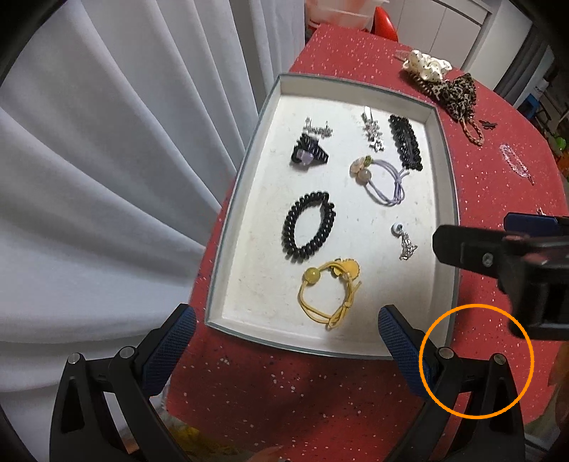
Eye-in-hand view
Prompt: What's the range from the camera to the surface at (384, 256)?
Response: Approximately 0.185 m

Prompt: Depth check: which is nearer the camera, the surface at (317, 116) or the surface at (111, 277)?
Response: The surface at (317, 116)

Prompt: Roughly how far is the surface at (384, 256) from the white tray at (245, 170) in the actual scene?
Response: Approximately 0.149 m

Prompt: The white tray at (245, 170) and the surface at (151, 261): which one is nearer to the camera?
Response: The white tray at (245, 170)

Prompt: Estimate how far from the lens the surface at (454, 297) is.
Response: Approximately 0.144 m

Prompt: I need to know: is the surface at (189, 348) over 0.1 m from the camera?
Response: Yes

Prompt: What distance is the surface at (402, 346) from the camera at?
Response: Approximately 0.077 m

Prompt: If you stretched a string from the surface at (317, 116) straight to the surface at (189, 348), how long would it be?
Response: Approximately 0.291 m

